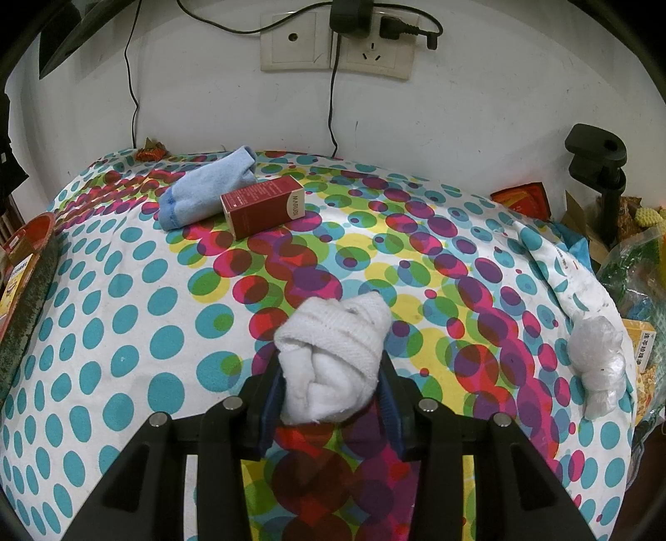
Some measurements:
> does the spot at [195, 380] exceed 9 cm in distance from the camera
yes
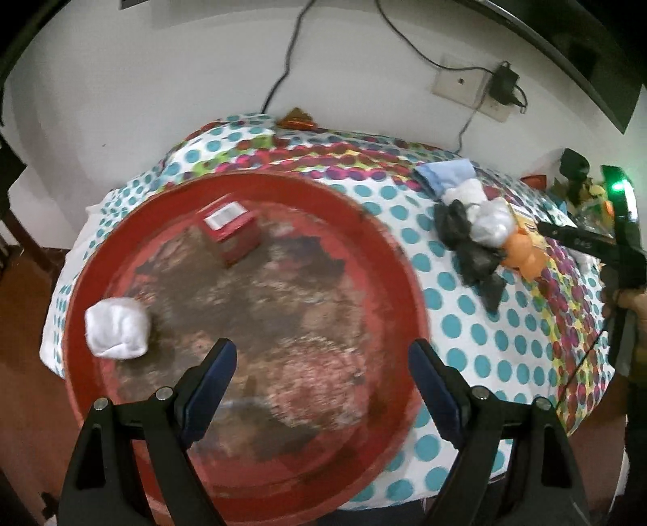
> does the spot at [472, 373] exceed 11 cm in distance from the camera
yes
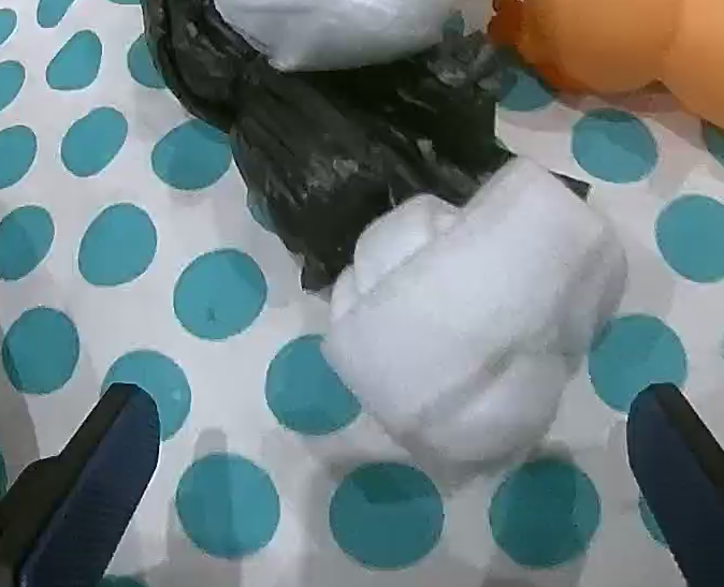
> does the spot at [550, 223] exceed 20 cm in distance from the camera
no
